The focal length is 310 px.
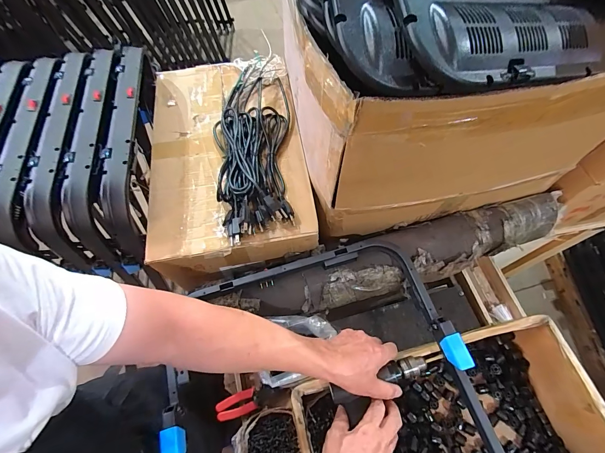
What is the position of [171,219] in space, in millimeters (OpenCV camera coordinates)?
(-268, -15, 636)

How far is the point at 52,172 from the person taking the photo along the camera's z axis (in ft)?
1.81

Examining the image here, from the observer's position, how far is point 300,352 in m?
0.46

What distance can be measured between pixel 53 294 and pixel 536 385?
872 mm

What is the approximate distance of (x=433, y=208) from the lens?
65.9 cm

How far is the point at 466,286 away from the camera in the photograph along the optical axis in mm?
795

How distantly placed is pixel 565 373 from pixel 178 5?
2583mm

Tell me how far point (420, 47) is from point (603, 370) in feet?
5.28

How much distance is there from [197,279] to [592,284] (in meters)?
1.63

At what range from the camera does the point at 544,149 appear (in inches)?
20.50

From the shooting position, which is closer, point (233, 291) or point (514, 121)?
point (514, 121)

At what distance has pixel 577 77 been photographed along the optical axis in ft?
1.26

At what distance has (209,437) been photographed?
2.243 feet

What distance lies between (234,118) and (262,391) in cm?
64.2

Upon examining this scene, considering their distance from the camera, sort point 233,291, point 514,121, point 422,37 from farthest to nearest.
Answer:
point 233,291 → point 514,121 → point 422,37

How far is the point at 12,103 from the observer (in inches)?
24.81

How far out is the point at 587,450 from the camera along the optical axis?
1.914 feet

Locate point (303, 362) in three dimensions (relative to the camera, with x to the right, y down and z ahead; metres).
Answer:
(0.001, 0.201, 0.458)

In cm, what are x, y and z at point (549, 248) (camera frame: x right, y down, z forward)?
(86.4, 7.8, 108.3)

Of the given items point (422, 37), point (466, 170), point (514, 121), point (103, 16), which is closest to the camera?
point (422, 37)

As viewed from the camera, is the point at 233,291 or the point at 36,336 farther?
the point at 233,291

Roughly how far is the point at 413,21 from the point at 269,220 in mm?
398

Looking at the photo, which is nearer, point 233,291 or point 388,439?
point 388,439
